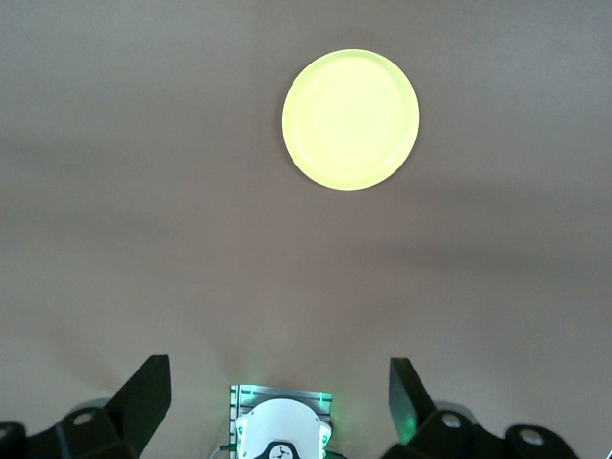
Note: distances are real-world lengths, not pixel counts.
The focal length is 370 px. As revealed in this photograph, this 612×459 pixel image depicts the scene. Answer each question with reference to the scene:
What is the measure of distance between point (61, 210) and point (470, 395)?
2.562 feet

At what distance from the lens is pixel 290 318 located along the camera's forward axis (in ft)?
2.109

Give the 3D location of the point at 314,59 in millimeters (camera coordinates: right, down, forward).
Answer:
(11, -225, 491)

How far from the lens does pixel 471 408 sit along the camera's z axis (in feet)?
2.308

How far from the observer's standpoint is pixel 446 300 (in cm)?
61.9

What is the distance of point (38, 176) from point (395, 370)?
0.627 metres

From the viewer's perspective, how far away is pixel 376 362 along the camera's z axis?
671 millimetres

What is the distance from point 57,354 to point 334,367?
51.7 cm

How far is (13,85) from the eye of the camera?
516mm

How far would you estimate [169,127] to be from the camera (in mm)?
530

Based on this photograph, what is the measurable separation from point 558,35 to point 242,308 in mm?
601

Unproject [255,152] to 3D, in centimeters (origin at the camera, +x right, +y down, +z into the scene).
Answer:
(-7.3, -11.1, 53.9)

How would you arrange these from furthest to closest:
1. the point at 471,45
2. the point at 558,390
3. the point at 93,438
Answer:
the point at 558,390 → the point at 471,45 → the point at 93,438

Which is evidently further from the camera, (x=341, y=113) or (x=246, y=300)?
(x=246, y=300)

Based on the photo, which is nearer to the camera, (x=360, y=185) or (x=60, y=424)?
(x=60, y=424)

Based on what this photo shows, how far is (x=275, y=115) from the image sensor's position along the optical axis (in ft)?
1.705

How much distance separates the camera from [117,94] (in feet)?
1.693

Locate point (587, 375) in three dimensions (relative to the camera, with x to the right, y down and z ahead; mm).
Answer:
(511, 266, 665)

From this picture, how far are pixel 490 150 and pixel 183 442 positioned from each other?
2.609ft

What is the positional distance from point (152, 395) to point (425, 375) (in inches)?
25.44

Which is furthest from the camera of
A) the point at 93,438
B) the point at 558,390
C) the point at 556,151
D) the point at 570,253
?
the point at 558,390

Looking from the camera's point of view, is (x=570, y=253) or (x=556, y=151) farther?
(x=570, y=253)

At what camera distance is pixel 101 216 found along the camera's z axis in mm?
585
